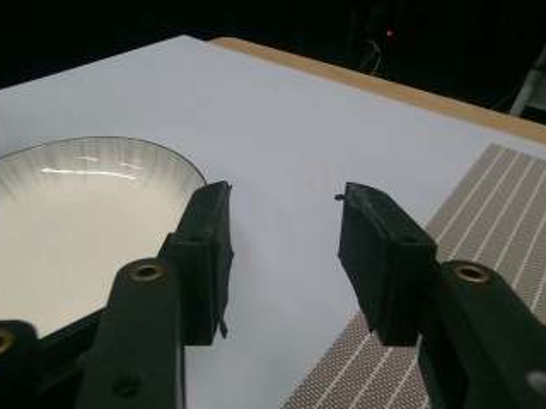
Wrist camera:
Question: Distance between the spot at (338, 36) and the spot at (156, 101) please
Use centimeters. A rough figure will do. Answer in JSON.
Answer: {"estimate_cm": 137}

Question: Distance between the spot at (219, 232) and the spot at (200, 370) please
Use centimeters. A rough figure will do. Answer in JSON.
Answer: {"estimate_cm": 13}

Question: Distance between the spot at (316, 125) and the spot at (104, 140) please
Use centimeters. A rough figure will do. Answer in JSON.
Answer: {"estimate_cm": 21}

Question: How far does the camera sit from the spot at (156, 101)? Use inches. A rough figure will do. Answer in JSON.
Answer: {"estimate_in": 17}

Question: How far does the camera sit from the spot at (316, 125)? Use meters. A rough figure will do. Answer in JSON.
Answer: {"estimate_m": 0.39}

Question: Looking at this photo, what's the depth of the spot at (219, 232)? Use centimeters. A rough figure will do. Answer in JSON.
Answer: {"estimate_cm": 8}

